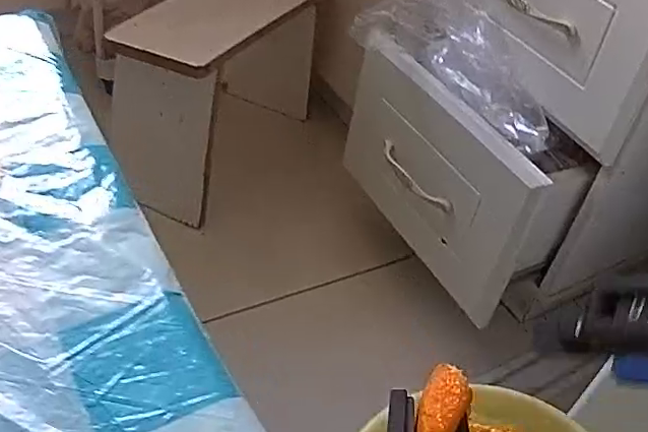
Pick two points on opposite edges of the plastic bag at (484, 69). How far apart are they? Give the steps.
True size ~ 22.0 cm
Endpoints: (383, 1), (542, 108)
Size in the image = sqrt((542 - 383)**2 + (108 - 1)**2) = 192 px
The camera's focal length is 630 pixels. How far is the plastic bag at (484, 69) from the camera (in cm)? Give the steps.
Depth = focal length * true size / size in the image = 630 * 22.0 / 192 = 72.2 cm
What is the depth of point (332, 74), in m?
1.021
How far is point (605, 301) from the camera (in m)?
0.186
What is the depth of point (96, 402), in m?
0.192
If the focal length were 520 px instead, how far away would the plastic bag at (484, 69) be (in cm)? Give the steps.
Depth = focal length * true size / size in the image = 520 * 22.0 / 192 = 59.6 cm
